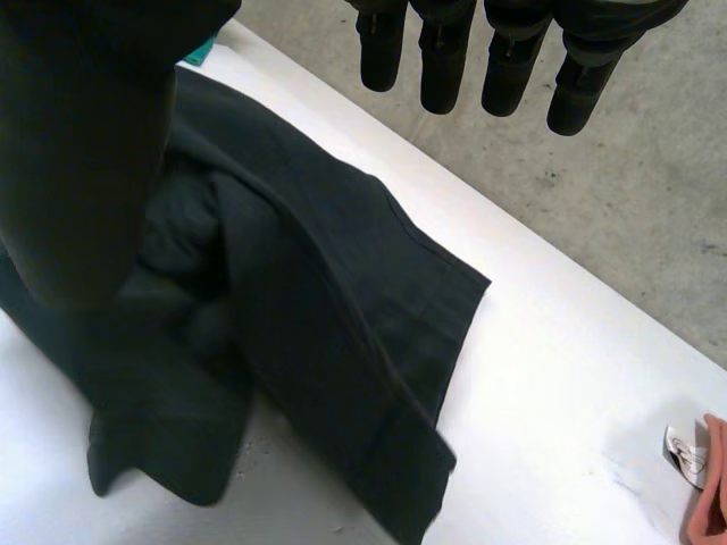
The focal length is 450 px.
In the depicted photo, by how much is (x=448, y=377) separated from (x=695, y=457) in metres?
0.22

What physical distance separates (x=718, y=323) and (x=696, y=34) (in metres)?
0.34

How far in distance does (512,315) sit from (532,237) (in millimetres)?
267

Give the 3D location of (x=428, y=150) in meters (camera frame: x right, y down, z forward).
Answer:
(0.109, -0.186, 0.703)

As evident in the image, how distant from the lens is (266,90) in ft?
1.85

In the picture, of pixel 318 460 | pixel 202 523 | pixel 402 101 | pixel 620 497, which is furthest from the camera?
pixel 402 101

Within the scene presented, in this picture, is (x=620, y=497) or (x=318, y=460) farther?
(x=620, y=497)

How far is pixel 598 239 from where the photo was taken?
1.967ft

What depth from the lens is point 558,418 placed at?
0.29 meters

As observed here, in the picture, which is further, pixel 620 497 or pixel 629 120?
pixel 629 120

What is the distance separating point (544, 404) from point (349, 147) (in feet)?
1.19

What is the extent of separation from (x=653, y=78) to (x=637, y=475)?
467mm

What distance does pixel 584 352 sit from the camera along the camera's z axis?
1.260 ft

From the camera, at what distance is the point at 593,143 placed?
0.58 meters

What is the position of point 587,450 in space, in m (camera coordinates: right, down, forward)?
(0.143, 0.114, 0.278)

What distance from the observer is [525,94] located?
60.8 centimetres

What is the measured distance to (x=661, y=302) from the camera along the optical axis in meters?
0.57

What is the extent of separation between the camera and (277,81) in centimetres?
63.0

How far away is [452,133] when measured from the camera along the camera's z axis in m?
0.68

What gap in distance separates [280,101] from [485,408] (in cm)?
44.0

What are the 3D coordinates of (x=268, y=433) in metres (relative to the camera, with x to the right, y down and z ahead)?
(-0.039, 0.071, 0.193)

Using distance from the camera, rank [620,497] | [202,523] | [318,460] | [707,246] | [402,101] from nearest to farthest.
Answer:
[202,523] → [318,460] → [620,497] → [707,246] → [402,101]
